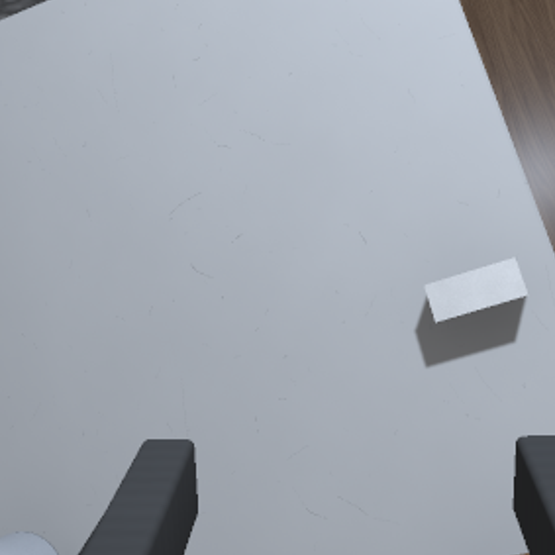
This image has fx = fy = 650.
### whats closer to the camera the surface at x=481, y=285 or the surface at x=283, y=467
It's the surface at x=481, y=285.

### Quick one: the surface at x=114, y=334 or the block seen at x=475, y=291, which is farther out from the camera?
I think the surface at x=114, y=334.

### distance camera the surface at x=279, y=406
Close to 12.9 in.

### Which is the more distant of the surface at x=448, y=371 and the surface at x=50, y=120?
Looks like the surface at x=50, y=120.

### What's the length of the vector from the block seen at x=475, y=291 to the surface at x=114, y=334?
That's roughly 7.5 in.

